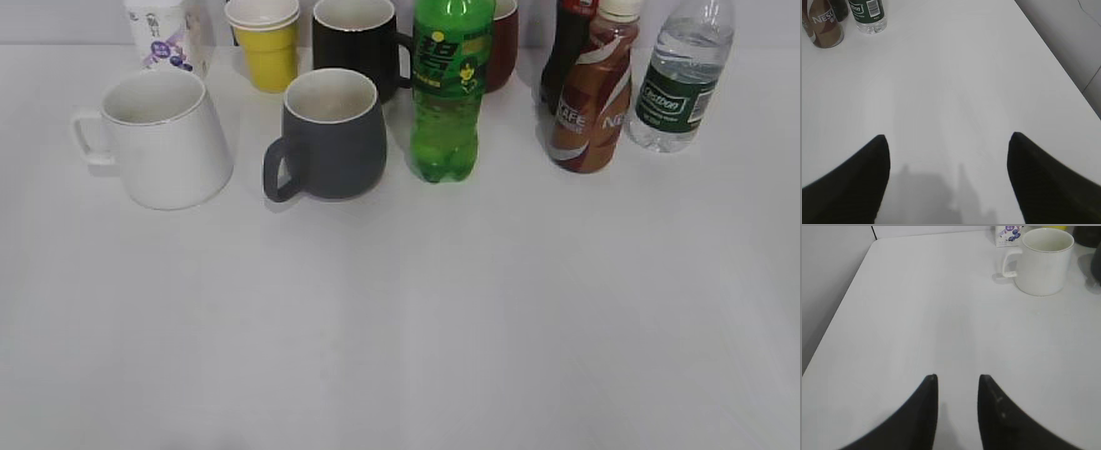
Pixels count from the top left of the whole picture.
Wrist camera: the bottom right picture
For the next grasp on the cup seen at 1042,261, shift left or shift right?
right

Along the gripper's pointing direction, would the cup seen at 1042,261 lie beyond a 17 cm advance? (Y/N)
Y

